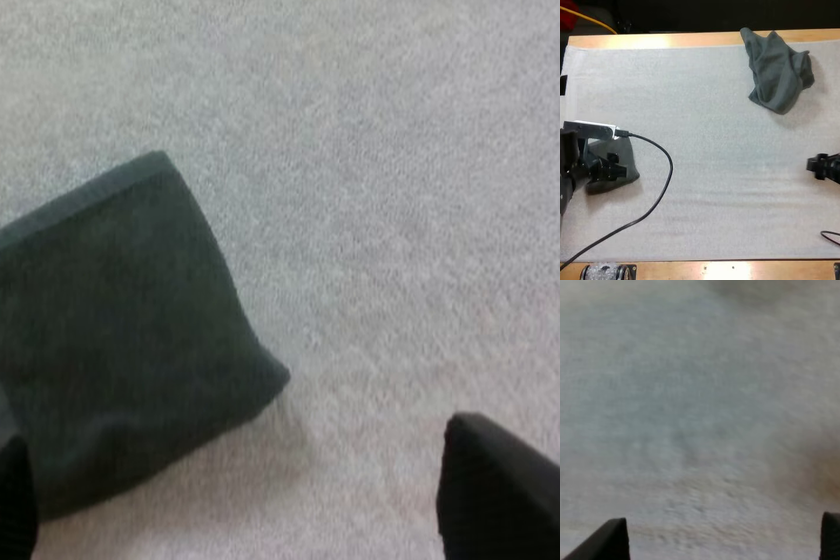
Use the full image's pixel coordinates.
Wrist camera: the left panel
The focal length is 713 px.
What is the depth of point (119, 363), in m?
0.354
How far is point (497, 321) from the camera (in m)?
0.366
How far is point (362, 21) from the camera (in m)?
0.406
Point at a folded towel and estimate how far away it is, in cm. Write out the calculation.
Position in the image: (108, 338)
Edge pixels: (35, 210), (172, 461)
Span in pixels = sqrt((172 - 35)^2 + (461 - 210)^2) = 286 px
Real span: about 14.8 cm
Distance = focal length * real span / span in pixels = 713 * 14.8 / 286 = 36.9 cm
